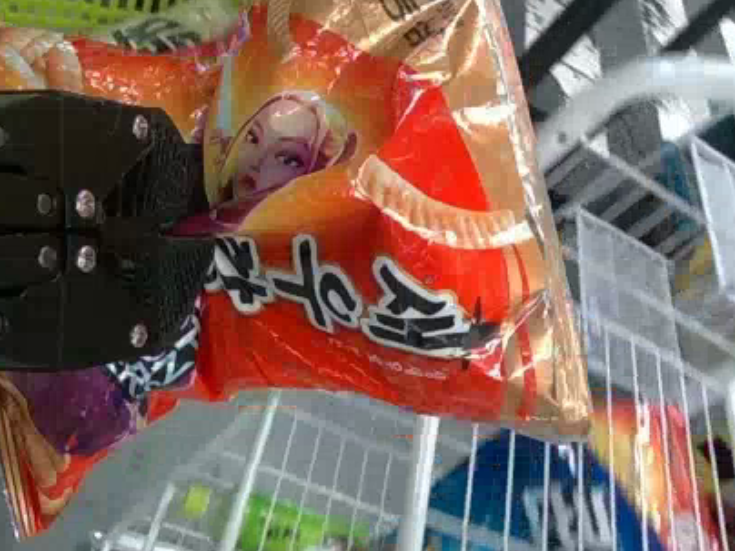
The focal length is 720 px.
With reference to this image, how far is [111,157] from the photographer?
0.145m

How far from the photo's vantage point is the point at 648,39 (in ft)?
10.617

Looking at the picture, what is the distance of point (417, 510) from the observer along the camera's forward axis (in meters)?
0.329

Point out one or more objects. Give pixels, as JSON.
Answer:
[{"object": "snack bag", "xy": [390, 197]}]

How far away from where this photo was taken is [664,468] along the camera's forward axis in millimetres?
448

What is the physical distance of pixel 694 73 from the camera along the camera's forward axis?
32.2 cm

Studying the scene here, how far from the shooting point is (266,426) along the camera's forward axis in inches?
23.93

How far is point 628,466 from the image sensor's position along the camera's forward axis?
0.447 metres
